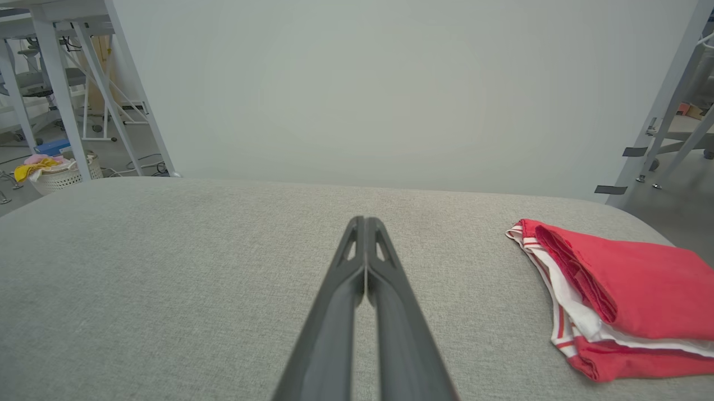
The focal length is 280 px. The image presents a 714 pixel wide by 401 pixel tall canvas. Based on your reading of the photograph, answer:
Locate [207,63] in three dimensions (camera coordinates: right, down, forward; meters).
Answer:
(-0.358, -0.330, 0.646)

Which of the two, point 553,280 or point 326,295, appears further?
point 553,280

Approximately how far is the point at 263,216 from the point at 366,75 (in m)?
0.387

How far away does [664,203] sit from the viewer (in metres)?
1.274

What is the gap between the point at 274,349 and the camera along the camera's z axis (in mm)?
226

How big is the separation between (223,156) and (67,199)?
0.363m

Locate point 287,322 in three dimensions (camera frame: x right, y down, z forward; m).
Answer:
(-0.062, 0.109, 0.246)

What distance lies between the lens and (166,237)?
1.154 feet

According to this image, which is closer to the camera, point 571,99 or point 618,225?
point 618,225

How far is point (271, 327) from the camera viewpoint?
0.242 meters

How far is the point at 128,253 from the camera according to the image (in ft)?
1.076

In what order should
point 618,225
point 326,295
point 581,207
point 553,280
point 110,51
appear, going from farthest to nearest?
point 110,51
point 581,207
point 618,225
point 553,280
point 326,295

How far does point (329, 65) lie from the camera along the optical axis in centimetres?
59.6

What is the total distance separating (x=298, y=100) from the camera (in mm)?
652

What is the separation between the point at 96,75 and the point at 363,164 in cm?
138.2

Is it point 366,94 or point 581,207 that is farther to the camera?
point 366,94

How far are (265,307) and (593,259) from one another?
30.9 cm

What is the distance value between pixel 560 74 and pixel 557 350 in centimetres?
53.2

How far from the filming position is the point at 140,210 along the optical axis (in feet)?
1.369

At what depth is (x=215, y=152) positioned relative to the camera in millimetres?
782

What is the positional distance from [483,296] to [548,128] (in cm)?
49.0

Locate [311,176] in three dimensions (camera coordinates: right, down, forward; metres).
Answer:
(-0.124, -0.067, 0.757)

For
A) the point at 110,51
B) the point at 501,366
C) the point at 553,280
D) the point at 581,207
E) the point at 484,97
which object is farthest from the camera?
the point at 110,51
